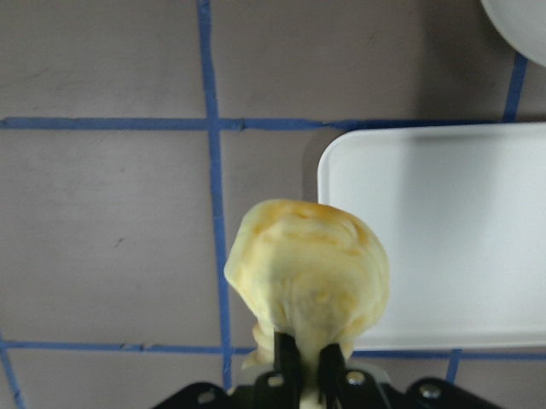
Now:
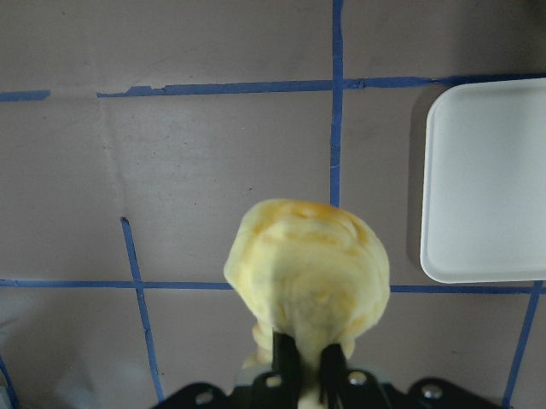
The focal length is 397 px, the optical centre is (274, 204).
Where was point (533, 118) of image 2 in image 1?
[442, 170]
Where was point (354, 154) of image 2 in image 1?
[239, 204]
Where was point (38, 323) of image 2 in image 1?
out of view
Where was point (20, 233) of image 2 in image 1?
out of view
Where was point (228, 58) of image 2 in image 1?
[78, 88]
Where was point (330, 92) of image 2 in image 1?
[205, 132]
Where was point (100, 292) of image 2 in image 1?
out of view
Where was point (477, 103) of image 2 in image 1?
[376, 152]
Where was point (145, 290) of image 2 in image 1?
[8, 350]
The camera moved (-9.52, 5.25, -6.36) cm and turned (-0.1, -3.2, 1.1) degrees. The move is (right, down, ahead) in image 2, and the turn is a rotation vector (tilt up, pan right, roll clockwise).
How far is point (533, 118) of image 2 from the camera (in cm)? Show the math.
Same point in image 1: (442, 170)
Lens distortion: small
Without the rotation = (442, 170) rotated by (0.1, 3.2, -1.1) degrees = (468, 165)
Disparity in x = 468 − 533 = -65 px
Pixels from centre = 468 − 274 = 194 px
Depth = (focal length × move right − pixels from centre × move ahead) ÷ disparity = (397 × (-9.52) − 194 × (-6.36)) ÷ (-65) = (-3779.44 − (-1233.84)) ÷ (-65) = -2545.6 ÷ (-65) = 39.2 cm
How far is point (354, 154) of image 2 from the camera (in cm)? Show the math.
Same point in image 1: (239, 204)
Lens distortion: small
Without the rotation = (239, 204) rotated by (0.1, 3.2, -1.1) degrees = (261, 204)
Disparity in x = 261 − 354 = -93 px
Pixels from centre = 261 − 274 = -13 px
Depth = (focal length × move right − pixels from centre × move ahead) ÷ disparity = (397 × (-9.52) − (-13) × (-6.36)) ÷ (-93) = (-3779.44 − 82.68) ÷ (-93) = -3862.12 ÷ (-93) = 41.5 cm
